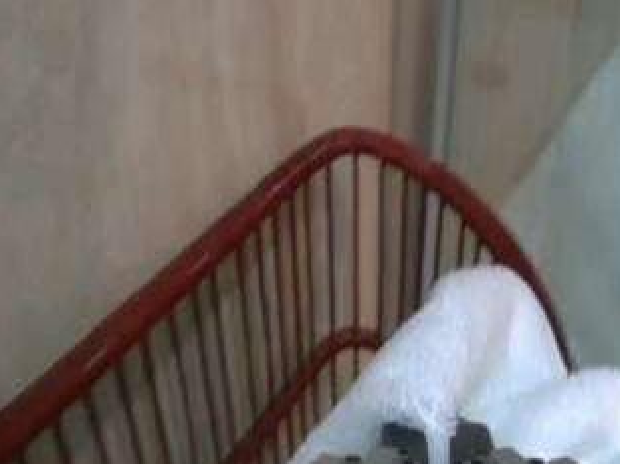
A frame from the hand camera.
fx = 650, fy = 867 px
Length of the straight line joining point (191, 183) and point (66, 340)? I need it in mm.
Close to 92 millimeters.
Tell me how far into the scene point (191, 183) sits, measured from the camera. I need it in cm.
Close to 39.0 centimeters.
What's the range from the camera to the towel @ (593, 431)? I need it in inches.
7.3 inches, roughly.
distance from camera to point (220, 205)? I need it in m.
Maybe 0.415 meters.
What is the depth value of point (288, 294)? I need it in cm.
About 47.0 centimeters from the camera.
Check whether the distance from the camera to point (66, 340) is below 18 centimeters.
no
